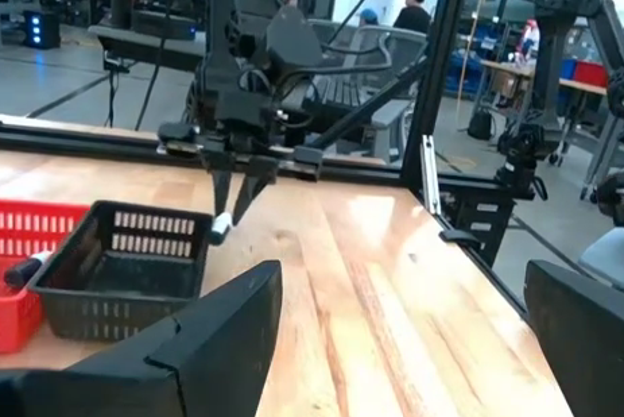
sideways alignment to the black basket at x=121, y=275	left 24.2cm
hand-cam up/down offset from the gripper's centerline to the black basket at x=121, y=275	down 15.5cm
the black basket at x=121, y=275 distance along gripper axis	26.7cm
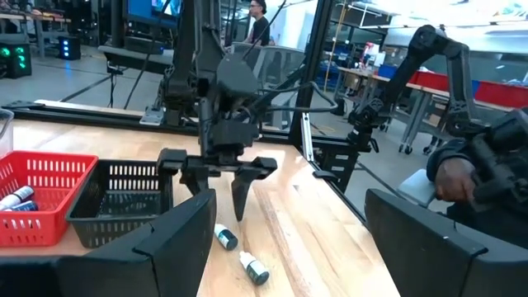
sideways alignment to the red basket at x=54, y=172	left 33.5cm
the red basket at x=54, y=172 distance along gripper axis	27.0cm
